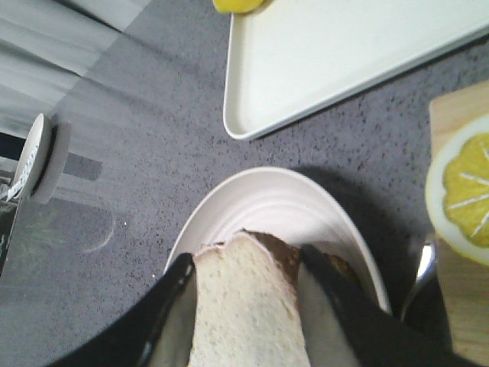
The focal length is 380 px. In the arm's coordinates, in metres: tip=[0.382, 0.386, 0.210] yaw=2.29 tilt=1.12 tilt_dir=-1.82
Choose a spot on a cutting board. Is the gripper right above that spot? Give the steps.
Cutting board: pixel (464, 278)
Where the gripper would land: (398, 302)
Error right in the image: about 0.032 m
Error up in the image: about 0.004 m
Image right, in the arm's axes = (cos(yaw), sin(yaw)) = (cos(2.29), sin(2.29)) = (-0.659, 0.752)
Image up, in the arm's axes = (-sin(yaw), cos(yaw)) = (-0.752, -0.659)
Move = error right * image right + error up * image up = 0.032 * (-0.659, 0.752) + 0.004 * (-0.752, -0.659) = (-0.024, 0.021) m
New position = tip + move = (0.382, 0.386) + (-0.024, 0.021) = (0.358, 0.407) m
Distance to move = sqrt((-0.024)^2 + 0.021^2) = 0.032 m
Lined up (within 0.02 m)? 0.032 >= 0.02, so no
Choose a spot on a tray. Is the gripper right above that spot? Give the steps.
Tray: pixel (302, 55)
Where the gripper would land: (398, 302)
Error right in the image: about -0.036 m
Error up in the image: about 0.174 m
Image right, in the arm's axes = (cos(yaw), sin(yaw)) = (cos(2.29), sin(2.29)) = (-0.659, 0.752)
Image up, in the arm's axes = (-sin(yaw), cos(yaw)) = (-0.752, -0.659)
Move = error right * image right + error up * image up = -0.036 * (-0.659, 0.752) + 0.174 * (-0.752, -0.659) = (-0.107, -0.142) m
New position = tip + move = (0.382, 0.386) + (-0.107, -0.142) = (0.275, 0.244) m
Distance to move = sqrt((-0.107)^2 + (-0.142)^2) = 0.178 m
Lined up (within 0.02 m)? 0.178 >= 0.02, so no
